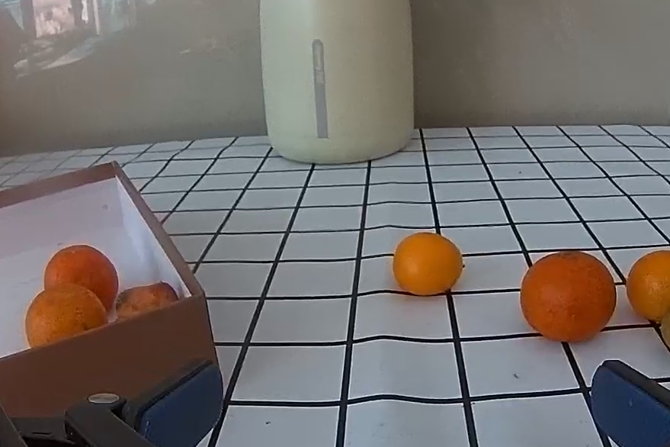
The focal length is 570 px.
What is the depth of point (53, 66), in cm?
56.2
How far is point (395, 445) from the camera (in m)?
0.19
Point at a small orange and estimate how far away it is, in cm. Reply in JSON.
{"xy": [567, 297], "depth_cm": 22.7}
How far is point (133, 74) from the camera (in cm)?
57.1
